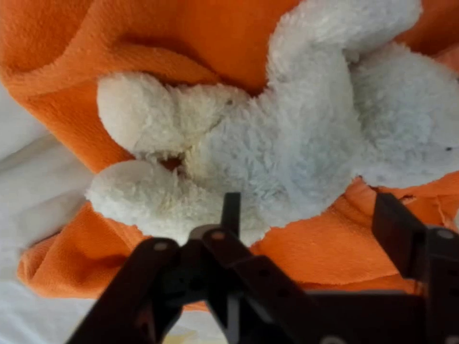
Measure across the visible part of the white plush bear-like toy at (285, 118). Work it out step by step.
Physical span ≈ 17.7 cm
Endpoints: (91, 185), (441, 65)
Span in the image = √((441 - 91)² + (185 - 65)²) = 370 px
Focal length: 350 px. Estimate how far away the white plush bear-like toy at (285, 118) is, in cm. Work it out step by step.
Distance = focal length · physical span / span in the image = 350 · 17.7 / 370 = 16.7 cm
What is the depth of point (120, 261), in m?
0.28
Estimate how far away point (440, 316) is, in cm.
7.6
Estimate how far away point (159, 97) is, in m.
0.17
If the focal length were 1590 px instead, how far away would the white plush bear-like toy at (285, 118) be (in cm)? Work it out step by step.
Distance = focal length · physical span / span in the image = 1590 · 17.7 / 370 = 76.1 cm
